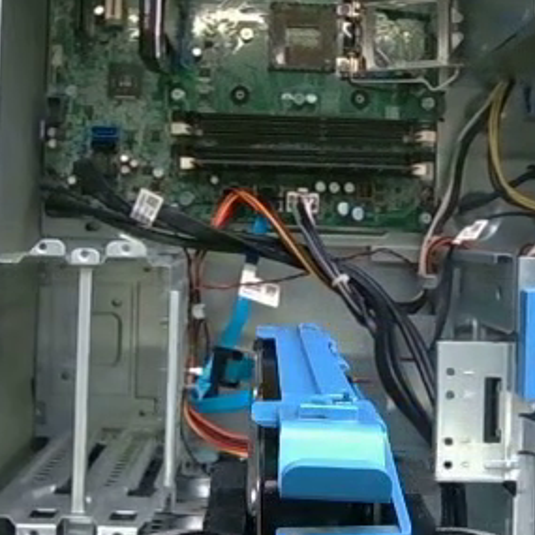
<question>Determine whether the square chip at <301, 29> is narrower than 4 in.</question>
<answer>Yep.</answer>
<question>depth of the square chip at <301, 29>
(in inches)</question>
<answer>18.3 in.</answer>
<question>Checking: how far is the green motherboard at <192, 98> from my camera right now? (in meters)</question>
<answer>The depth is 0.464 m.</answer>
